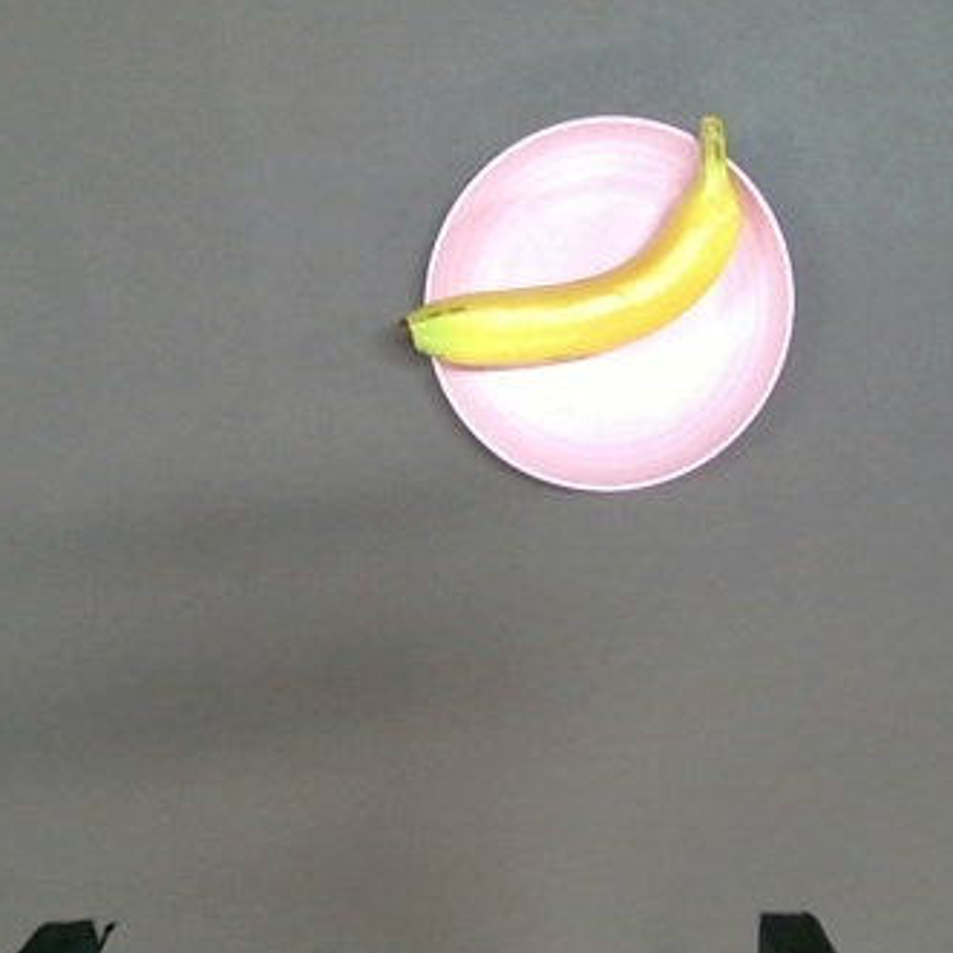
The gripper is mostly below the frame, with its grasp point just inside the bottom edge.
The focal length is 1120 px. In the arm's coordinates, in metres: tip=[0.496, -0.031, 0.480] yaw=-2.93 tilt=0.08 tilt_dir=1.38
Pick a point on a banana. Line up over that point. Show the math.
Banana: at (513, 326)
Going straight down, the gripper lands at: (504, 474)
Gap right in the image: about 0.008 m
Gap up in the image: about 0.084 m
Image right, in the arm's axes = (cos(yaw), sin(yaw)) = (cos(-2.93), sin(-2.93)) = (-0.978, -0.210)
Image up, in the arm's axes = (-sin(yaw), cos(yaw)) = (0.210, -0.978)
Move = gap right * image right + gap up * image up = 0.008 * (-0.978, -0.210) + 0.084 * (0.210, -0.978) = (0.010, -0.084) m
New position = tip + move = (0.496, -0.031) + (0.010, -0.084) = (0.506, -0.115) m
Distance to move = sqrt(0.010^2 + (-0.084)^2) = 0.085 m
Already lined up (within 0.02 m)? 0.085 >= 0.02, so no
